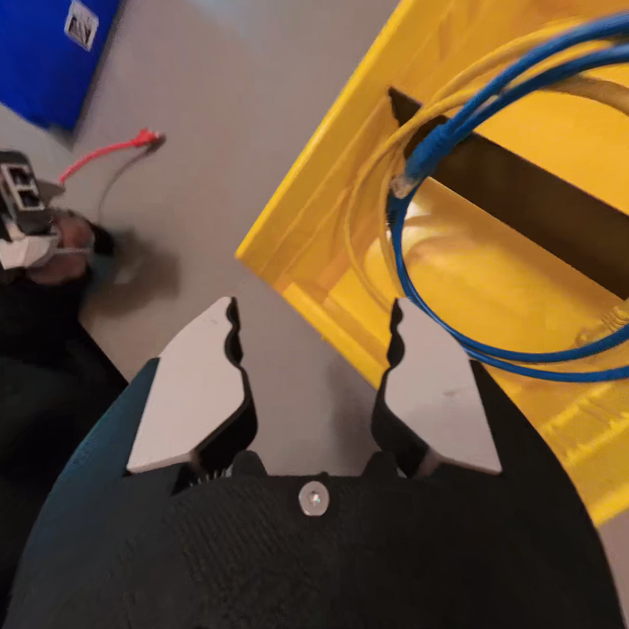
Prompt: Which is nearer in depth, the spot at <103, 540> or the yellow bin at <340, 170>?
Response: Should be the spot at <103, 540>.

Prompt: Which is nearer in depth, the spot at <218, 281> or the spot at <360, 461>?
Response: Should be the spot at <360, 461>.

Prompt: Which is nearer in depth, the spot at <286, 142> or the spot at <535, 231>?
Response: Should be the spot at <535, 231>.

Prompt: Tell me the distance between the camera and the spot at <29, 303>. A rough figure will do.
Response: Its depth is about 0.38 m.

